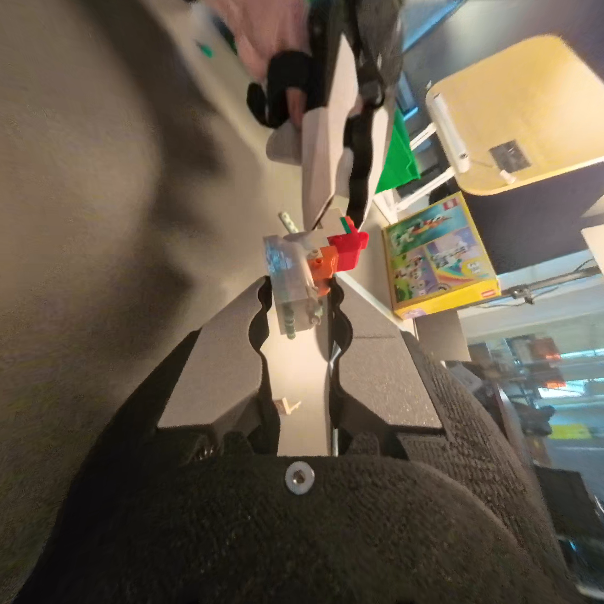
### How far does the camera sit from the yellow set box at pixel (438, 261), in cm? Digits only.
40

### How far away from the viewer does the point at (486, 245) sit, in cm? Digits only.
179

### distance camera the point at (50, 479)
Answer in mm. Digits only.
89

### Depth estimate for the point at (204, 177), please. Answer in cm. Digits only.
19

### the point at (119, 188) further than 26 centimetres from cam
No.

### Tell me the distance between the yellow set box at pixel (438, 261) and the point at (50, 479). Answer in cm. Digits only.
46

